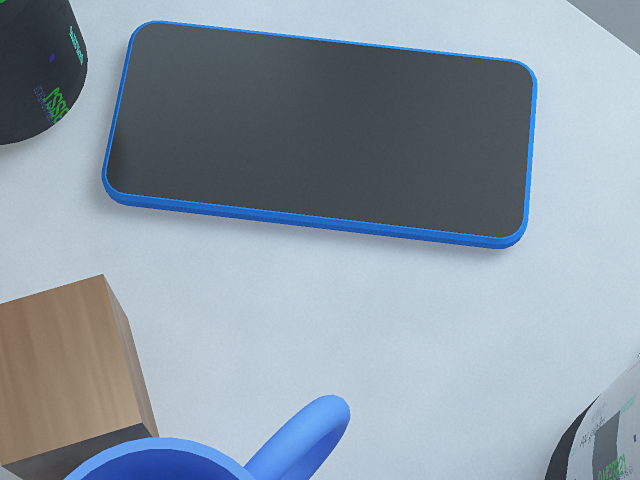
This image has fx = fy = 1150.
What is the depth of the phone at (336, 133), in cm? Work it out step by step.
True span ≈ 15.1 cm
Endpoints: (115, 108), (532, 157)
Apparent span = √((532 - 115)² + (157 - 108)²) = 420 px
Depth = focal length × true span / apparent span = 1150 × 15.1 / 420 = 41.3 cm
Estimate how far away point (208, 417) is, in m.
0.387
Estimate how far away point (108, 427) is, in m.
0.338
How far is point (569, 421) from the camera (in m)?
0.386
